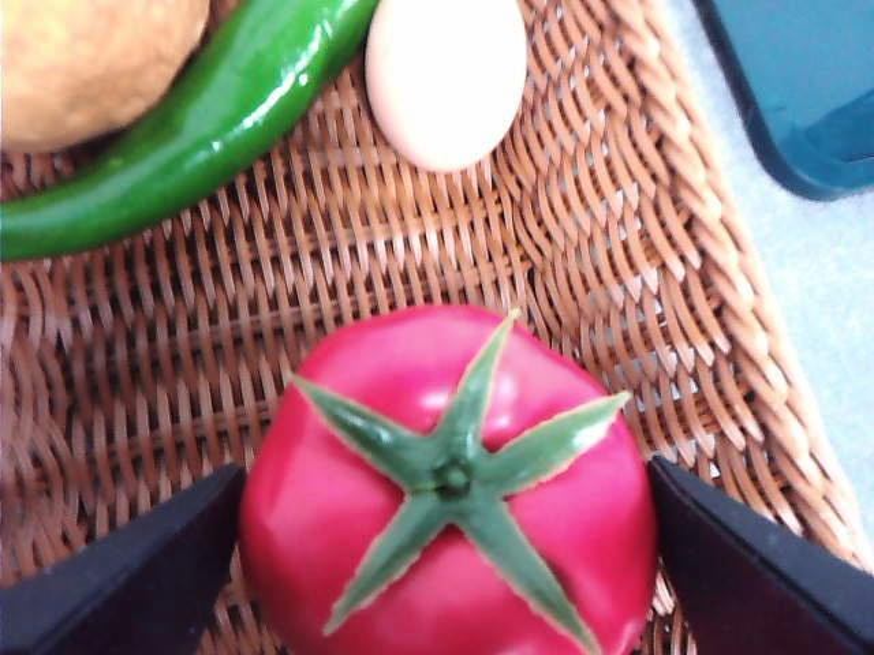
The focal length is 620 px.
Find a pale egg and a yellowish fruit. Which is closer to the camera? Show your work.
Pale egg: pixel (444, 75), depth ~ 16.0 cm
Yellowish fruit: pixel (89, 62), depth ~ 12.9 cm
Comparison: 12.9 < 16.0
Closer to the camera: yellowish fruit
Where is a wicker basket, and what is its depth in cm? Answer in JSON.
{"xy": [587, 246], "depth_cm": 16.8}
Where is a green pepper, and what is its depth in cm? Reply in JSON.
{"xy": [193, 130], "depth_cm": 15.7}
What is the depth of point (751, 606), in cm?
8.7
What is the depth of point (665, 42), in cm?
15.1
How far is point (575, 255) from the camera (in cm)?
17.3
